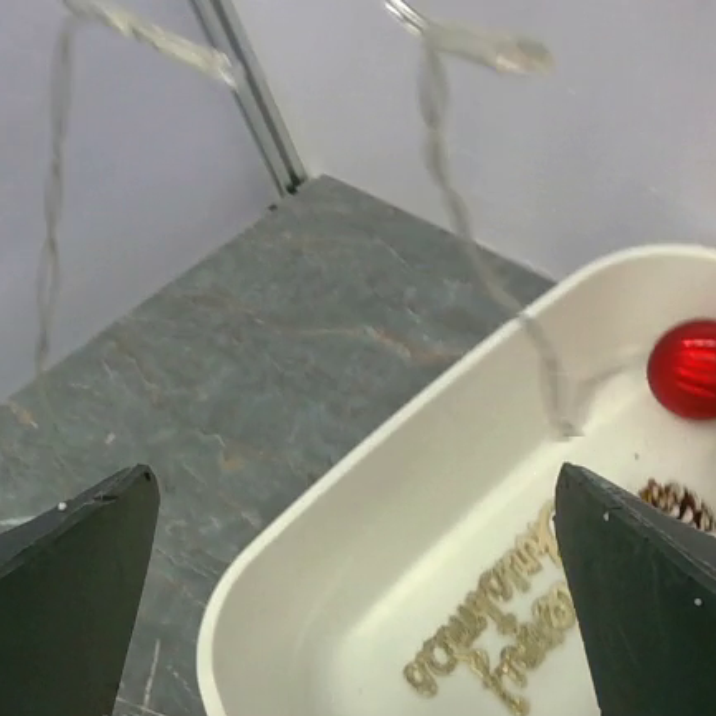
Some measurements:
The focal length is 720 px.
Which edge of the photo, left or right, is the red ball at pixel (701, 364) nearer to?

right

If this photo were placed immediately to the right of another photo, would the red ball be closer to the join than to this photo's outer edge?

no

